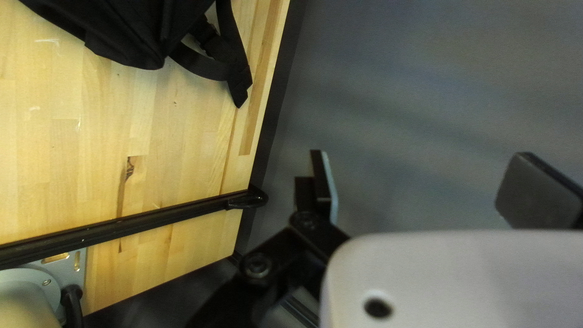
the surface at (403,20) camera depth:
57 centimeters.
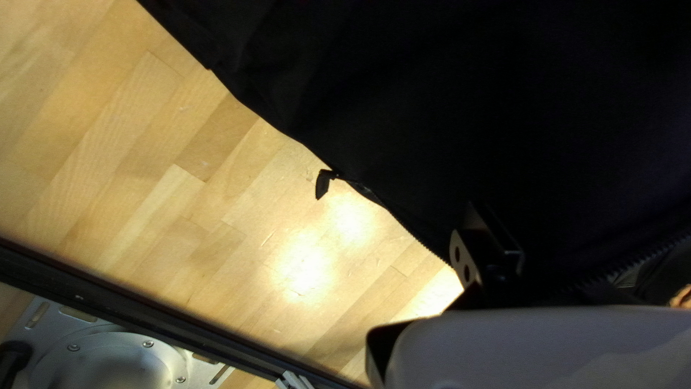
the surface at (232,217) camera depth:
32 centimeters.
